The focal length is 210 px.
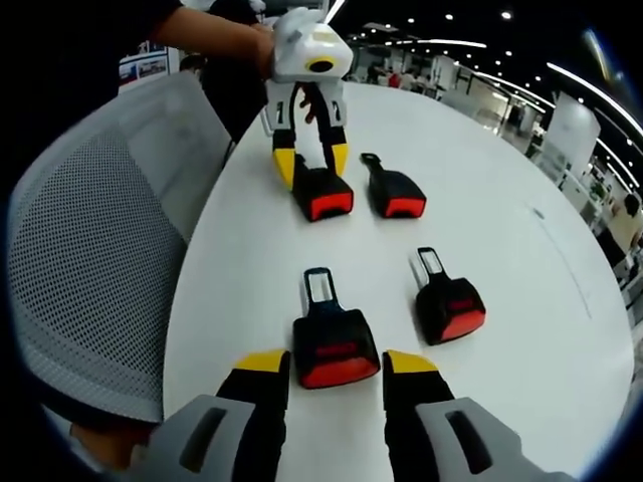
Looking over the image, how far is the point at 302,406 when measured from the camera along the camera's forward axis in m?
0.112

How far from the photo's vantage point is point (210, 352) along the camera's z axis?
0.128m

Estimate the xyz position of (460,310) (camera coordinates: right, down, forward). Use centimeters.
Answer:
(9.5, 4.4, 12.9)

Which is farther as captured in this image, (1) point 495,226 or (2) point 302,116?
(2) point 302,116

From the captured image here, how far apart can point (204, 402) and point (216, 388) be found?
0.284 feet

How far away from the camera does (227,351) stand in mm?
131

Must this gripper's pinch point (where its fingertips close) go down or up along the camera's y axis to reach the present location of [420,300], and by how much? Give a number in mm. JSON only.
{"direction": "up", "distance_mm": 21}

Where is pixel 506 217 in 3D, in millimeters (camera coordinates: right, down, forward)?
(298, -55, 263)

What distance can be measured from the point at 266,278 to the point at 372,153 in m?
0.265

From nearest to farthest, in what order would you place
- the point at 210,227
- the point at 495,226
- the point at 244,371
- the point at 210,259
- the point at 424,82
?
the point at 244,371 < the point at 210,259 < the point at 210,227 < the point at 495,226 < the point at 424,82

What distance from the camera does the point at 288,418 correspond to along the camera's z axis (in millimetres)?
106

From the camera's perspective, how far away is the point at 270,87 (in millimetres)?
177

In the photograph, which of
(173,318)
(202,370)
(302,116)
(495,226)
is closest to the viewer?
(202,370)

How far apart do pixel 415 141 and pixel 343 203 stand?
1.101ft

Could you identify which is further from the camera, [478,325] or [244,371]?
[478,325]

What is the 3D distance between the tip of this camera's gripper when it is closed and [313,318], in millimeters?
23

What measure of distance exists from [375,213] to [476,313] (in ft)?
0.494

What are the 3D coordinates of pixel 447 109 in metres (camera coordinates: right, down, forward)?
(0.696, -0.823, 0.910)

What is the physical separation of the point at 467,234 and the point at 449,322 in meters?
0.149

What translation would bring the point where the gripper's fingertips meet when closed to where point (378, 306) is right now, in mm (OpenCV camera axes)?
(35, -17, 37)

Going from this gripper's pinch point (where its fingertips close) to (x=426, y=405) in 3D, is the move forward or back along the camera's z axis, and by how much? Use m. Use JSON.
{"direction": "back", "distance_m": 0.073}

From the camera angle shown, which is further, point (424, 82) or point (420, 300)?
point (424, 82)

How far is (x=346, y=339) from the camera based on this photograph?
11.8cm

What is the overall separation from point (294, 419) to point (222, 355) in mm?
68

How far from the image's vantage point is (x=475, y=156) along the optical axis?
0.422 meters

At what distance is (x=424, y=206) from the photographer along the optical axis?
0.216 metres

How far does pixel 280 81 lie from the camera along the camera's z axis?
0.566 feet
